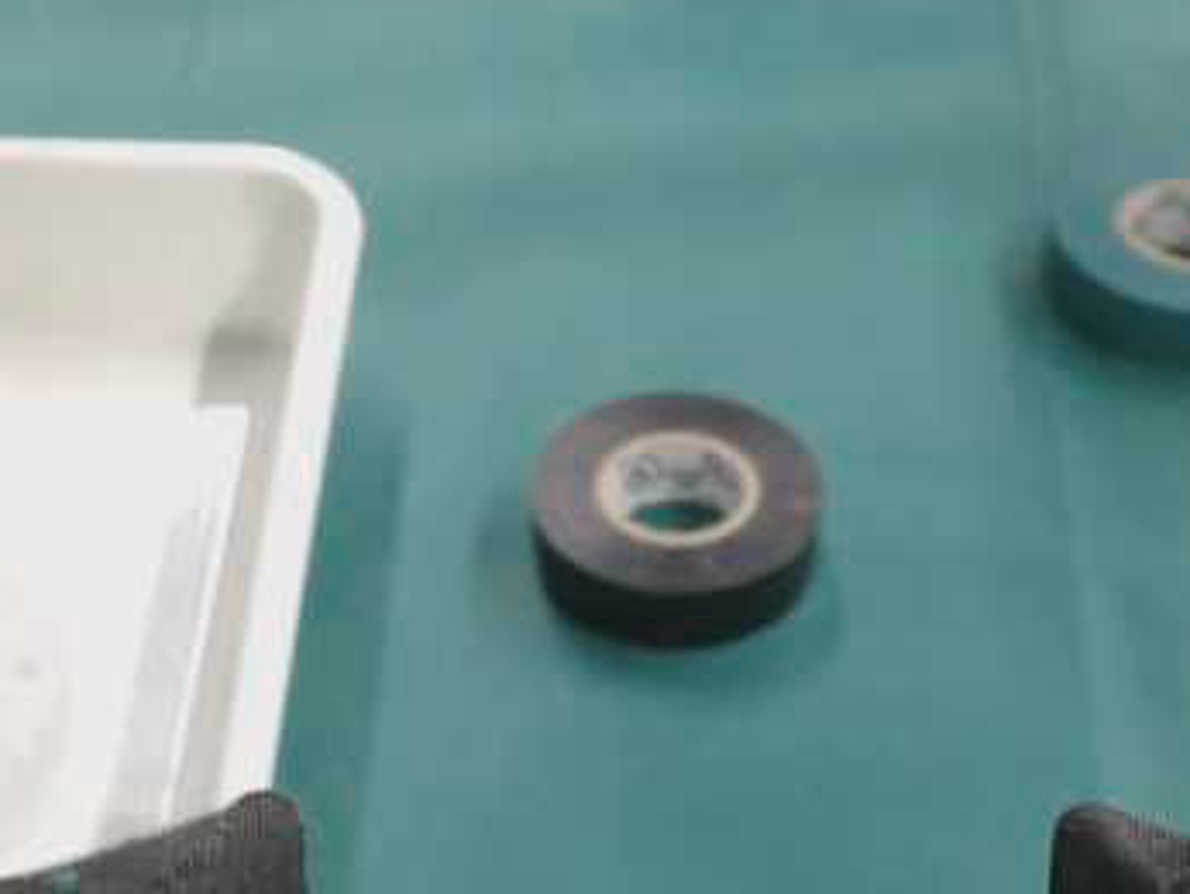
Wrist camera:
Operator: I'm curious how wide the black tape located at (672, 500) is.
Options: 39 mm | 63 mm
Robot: 63 mm
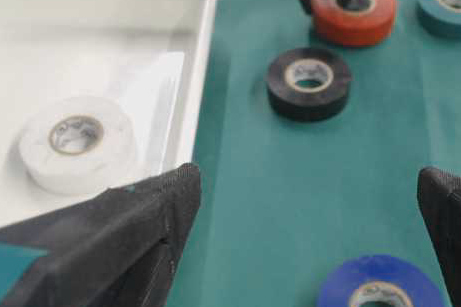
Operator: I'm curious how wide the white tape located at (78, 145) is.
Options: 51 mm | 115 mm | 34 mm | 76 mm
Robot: 76 mm
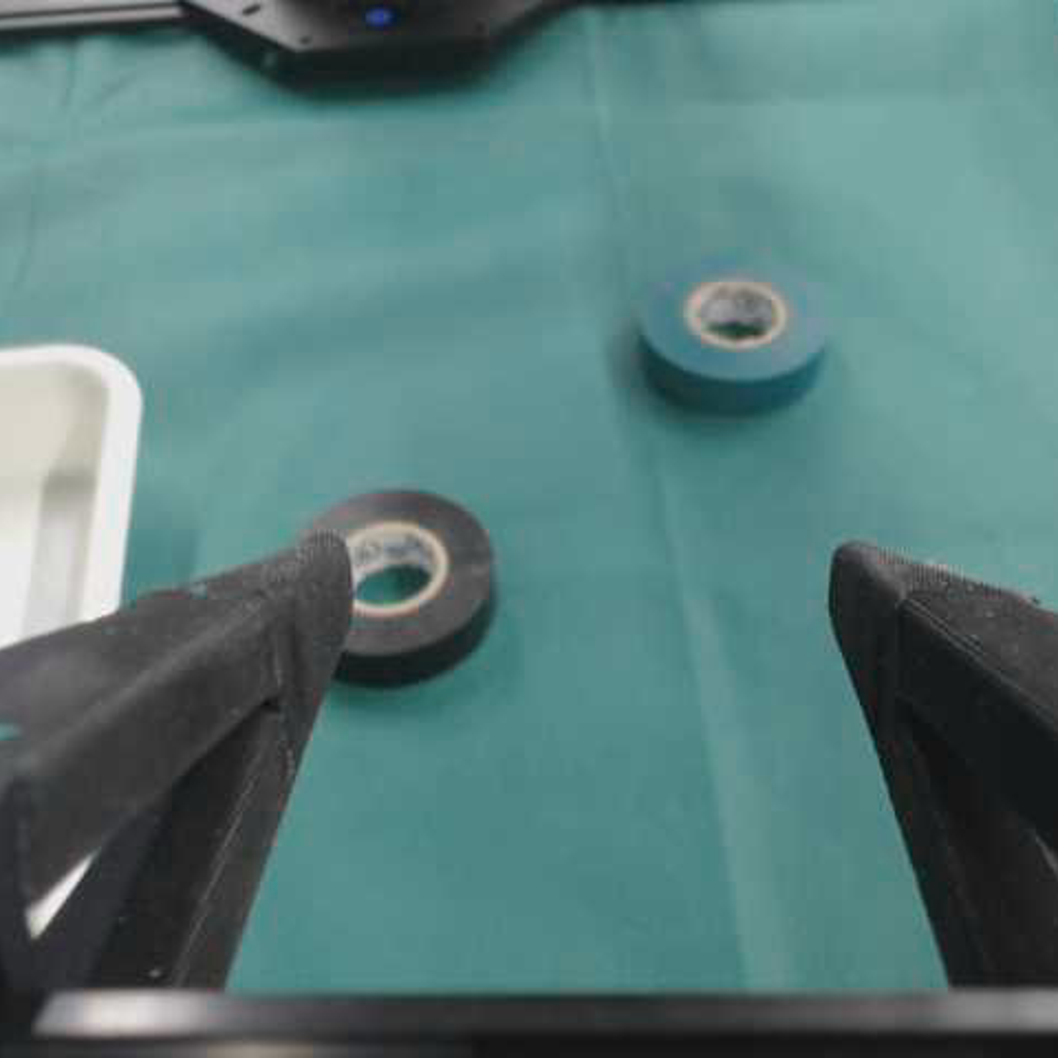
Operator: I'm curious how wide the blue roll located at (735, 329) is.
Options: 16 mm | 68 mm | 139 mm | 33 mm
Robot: 68 mm
